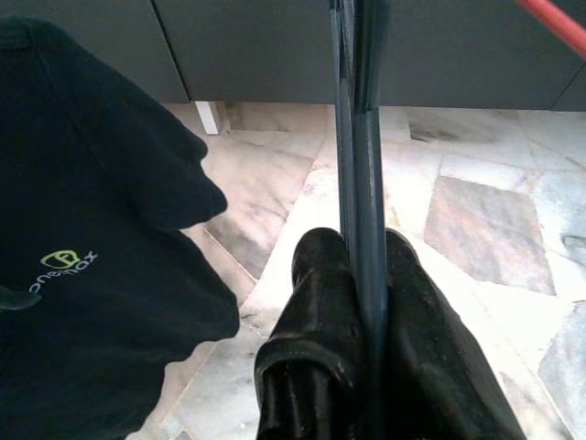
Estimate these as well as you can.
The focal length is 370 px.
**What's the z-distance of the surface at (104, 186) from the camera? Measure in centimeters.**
About 30.4 cm.

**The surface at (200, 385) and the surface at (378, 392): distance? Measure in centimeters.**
Roughly 79.3 cm in a straight line.

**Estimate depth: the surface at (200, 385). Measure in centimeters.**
Looks like 75.9 cm.

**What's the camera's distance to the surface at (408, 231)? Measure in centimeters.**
90.2 cm, roughly.

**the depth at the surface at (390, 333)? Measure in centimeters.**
Estimated at 6.2 cm.

